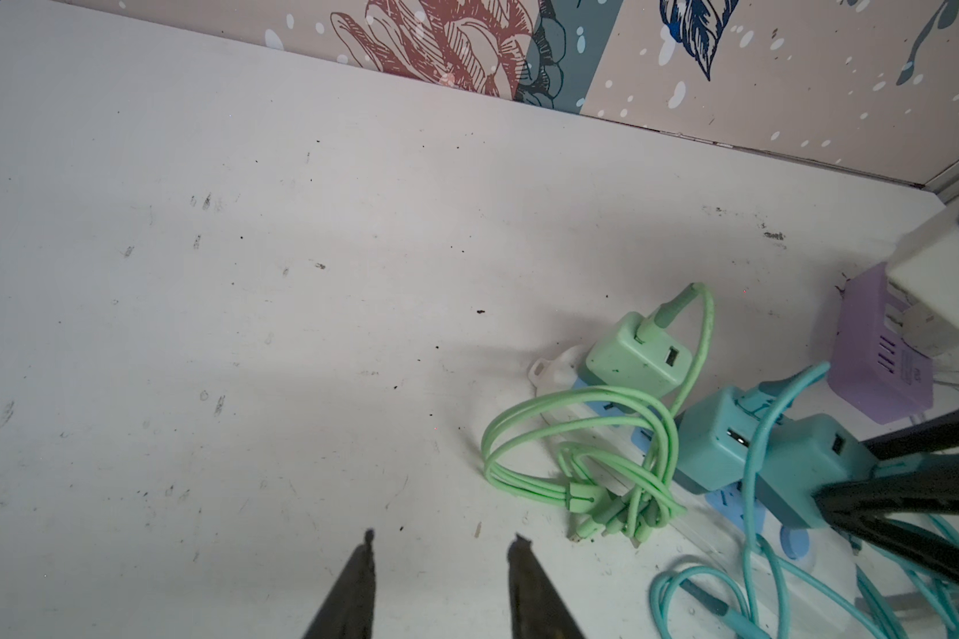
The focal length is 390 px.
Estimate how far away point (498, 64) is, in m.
0.452
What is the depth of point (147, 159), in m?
0.296
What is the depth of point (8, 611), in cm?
16.3
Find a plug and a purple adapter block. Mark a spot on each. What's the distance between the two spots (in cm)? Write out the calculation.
Plug: at (816, 456), depth ≈ 17.2 cm
Purple adapter block: at (881, 375), depth ≈ 29.2 cm
Gap in the image plane ≈ 16.7 cm
Depth gap = 29.2 - 17.2 = 12.0 cm
Straight-line distance = √(gap in the image plane² + depth gap²) = √(16.7² + 12.0²) = 20.6 cm
